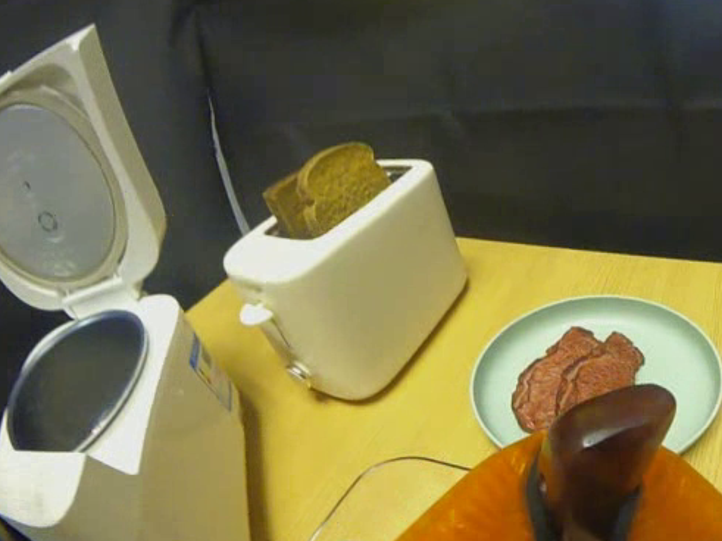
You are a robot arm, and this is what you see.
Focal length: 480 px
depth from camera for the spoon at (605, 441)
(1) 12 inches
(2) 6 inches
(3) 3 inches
3
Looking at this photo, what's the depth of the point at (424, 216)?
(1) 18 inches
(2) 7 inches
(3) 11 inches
1
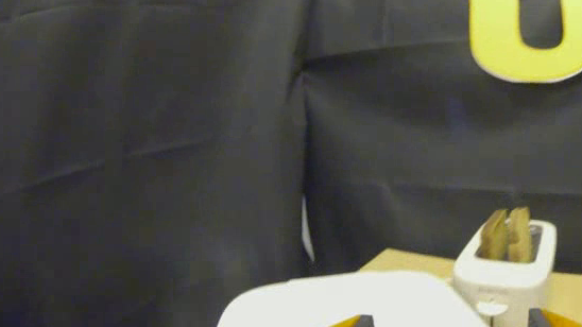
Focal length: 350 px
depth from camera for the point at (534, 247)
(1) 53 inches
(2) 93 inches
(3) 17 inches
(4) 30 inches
3
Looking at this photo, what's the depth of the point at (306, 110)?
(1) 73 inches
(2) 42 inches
2
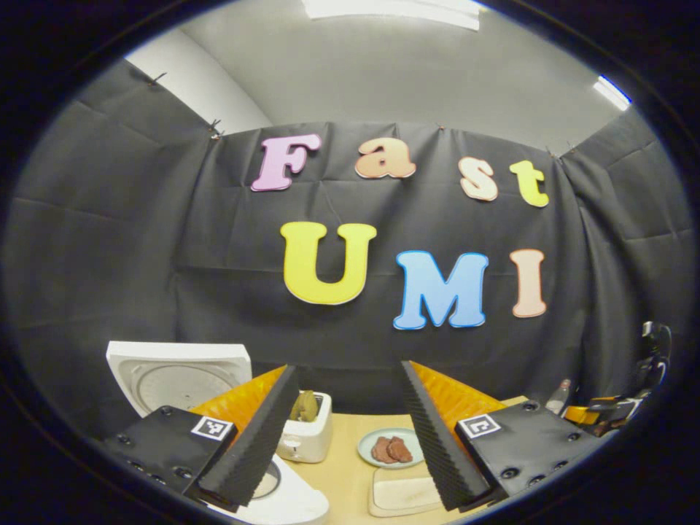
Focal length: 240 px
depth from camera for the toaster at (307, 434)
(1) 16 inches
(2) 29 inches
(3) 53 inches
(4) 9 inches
1
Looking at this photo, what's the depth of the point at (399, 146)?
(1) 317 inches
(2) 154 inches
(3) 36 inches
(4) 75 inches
3
